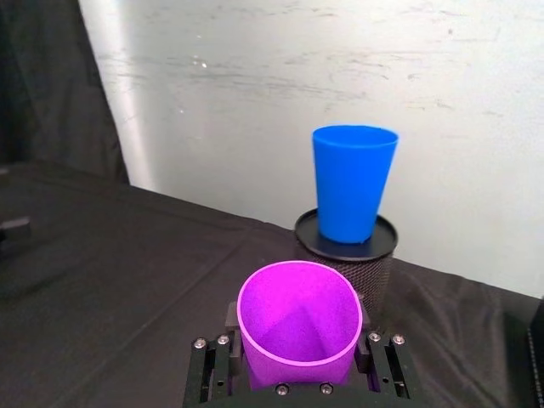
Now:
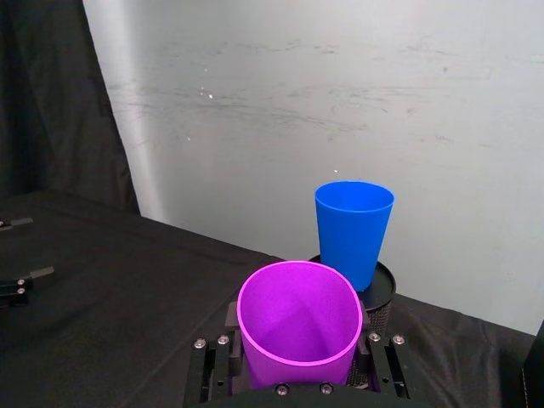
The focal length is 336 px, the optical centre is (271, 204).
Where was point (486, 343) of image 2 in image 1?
[490, 305]
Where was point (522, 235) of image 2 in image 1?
[523, 207]
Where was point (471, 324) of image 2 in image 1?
[474, 287]
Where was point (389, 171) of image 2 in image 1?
hidden
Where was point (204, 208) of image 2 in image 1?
[197, 185]
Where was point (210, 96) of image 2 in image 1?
[204, 65]
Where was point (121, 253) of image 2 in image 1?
[107, 219]
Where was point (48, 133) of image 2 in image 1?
[32, 101]
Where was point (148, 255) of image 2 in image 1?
[136, 221]
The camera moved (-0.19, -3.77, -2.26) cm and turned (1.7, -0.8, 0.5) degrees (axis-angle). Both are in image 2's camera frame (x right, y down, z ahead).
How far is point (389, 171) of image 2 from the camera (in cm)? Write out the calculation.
In image 1: hidden, so can't triangulate
Depth ≈ 66.8 cm
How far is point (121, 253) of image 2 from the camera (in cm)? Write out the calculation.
In image 1: (107, 219)
Lens distortion: small
Without the rotation = (107, 219) rotated by (-1.7, 0.8, -0.5) degrees = (113, 230)
Disparity in y = 230 − 253 = -23 px
Pixels from centre = 230 − 204 = 26 px
Depth = (focal length × move down − pixels from centre × move ahead) ÷ disparity = (336 × (-3.77) − 26 × (-2.26)) ÷ (-23) = (-1266.72 − (-58.76)) ÷ (-23) = -1207.96 ÷ (-23) = 52.5 cm
